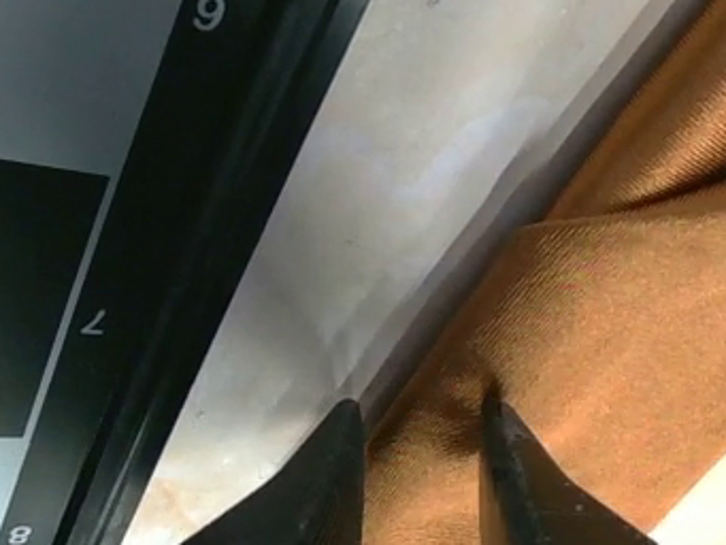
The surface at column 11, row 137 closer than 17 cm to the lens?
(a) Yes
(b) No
a
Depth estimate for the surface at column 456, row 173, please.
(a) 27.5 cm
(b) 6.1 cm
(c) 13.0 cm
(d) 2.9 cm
c
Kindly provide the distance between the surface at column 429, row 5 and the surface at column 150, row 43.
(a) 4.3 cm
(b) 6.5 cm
a
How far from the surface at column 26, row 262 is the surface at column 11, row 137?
1.4 cm
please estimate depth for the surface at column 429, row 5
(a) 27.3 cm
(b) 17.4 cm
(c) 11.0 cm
c
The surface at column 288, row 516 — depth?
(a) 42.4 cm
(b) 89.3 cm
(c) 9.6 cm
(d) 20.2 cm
c
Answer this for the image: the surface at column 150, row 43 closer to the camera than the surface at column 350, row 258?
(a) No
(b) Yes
b
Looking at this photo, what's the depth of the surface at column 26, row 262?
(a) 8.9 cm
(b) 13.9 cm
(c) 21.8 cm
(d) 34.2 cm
a
